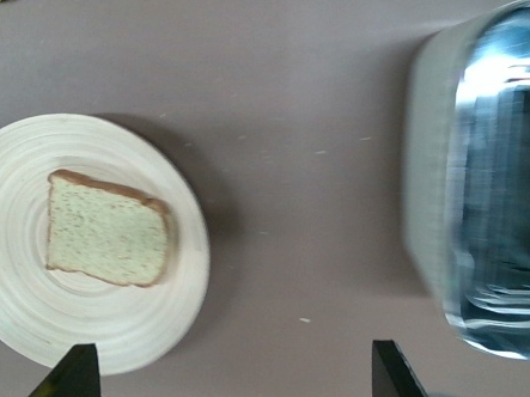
When the bread located at [108, 230] is spotted after the toaster located at [524, 142] during a straight side-to-side glance across the photo, toward which side, left or right, is the glance moving? Left
If a reach ended at the bread located at [108, 230] instead of the toaster located at [524, 142], which way must the arm go to fix it, left or right? Right
If y counts upward from the bottom of the image, does max(y of the bread located at [108, 230], y of the toaster located at [524, 142]) equal the y of the bread located at [108, 230]? No
